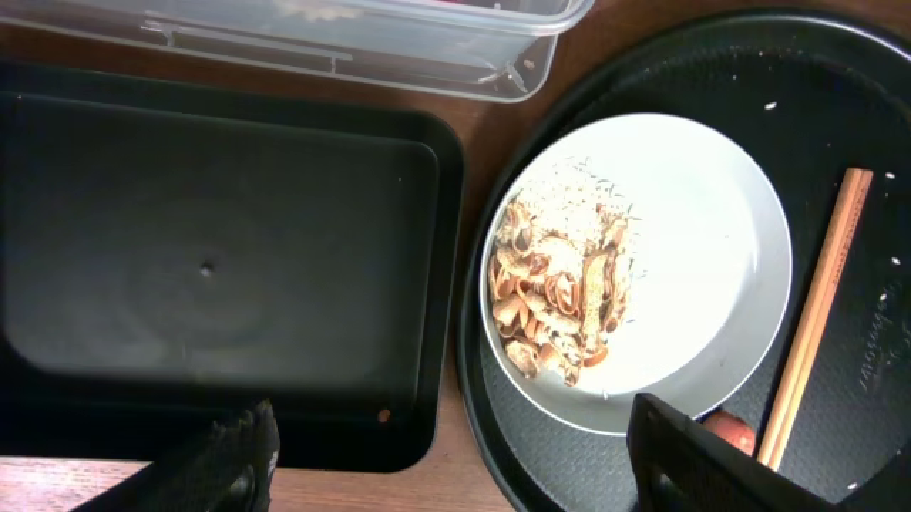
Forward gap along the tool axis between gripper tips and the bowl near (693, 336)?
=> 6.6 inches
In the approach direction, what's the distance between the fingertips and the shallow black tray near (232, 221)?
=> 6.6 inches
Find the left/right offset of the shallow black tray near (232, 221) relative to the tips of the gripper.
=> left 4.9 inches
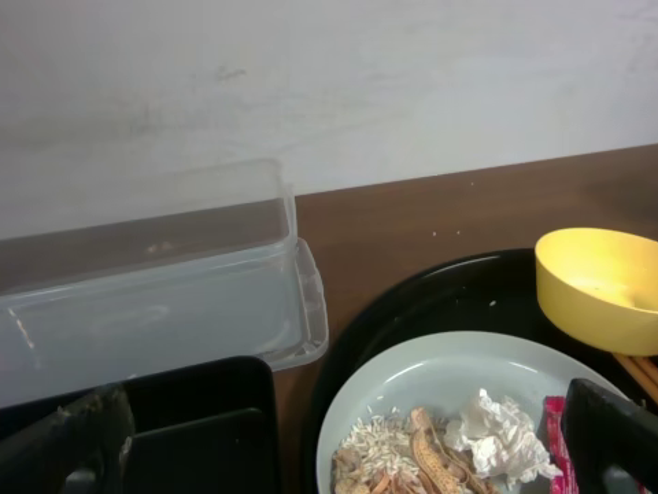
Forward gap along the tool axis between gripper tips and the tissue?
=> 4.5 inches
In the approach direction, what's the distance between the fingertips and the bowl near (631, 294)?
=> 9.1 inches
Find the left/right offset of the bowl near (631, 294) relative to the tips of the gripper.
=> right 8.9 inches
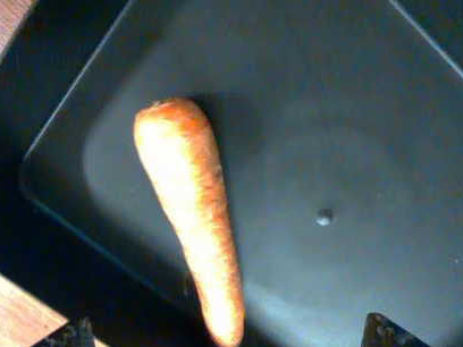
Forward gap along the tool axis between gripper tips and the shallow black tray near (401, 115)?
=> 3.6 inches
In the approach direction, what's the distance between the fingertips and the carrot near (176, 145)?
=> 2.5 inches
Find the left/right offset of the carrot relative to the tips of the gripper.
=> left 0.8 inches
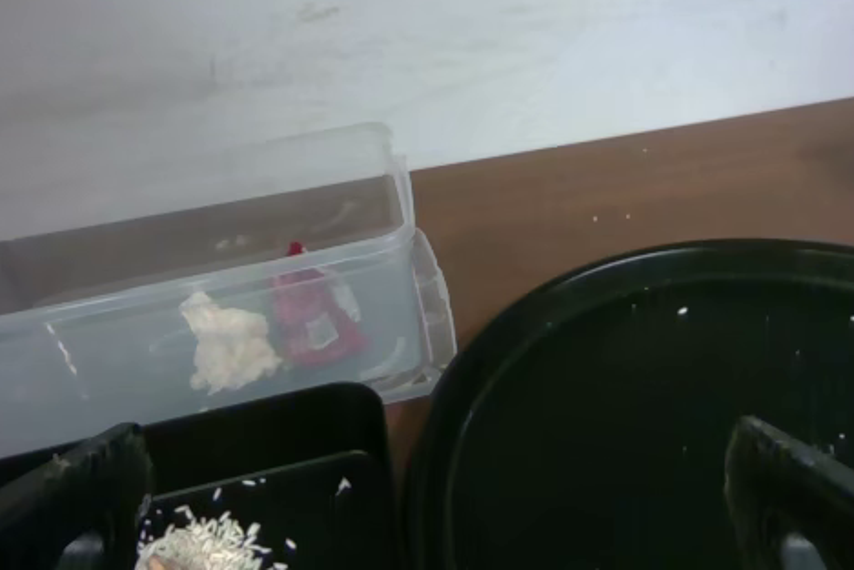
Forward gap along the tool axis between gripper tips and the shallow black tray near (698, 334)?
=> 8.6 inches
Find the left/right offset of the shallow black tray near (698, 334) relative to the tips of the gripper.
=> right 5.9 inches
